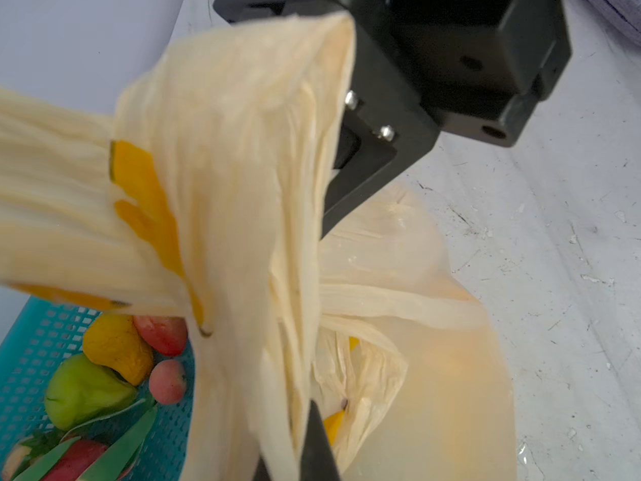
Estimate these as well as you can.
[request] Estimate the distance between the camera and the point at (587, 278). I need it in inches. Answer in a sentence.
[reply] The camera is 12.2 inches from the point at (587, 278).
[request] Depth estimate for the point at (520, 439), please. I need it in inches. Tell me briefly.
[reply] Around 11.6 inches.
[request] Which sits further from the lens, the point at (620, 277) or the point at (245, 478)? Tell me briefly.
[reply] Probably the point at (620, 277).
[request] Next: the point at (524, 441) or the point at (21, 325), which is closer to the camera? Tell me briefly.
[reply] Going with the point at (524, 441).
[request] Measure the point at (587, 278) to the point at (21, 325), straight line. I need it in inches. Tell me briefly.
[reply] Roughly 21.4 inches in a straight line.
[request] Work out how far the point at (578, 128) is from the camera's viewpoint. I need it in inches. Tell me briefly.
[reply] About 13.4 inches from the camera.
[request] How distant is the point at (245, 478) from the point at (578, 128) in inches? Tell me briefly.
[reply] 15.9 inches or so.
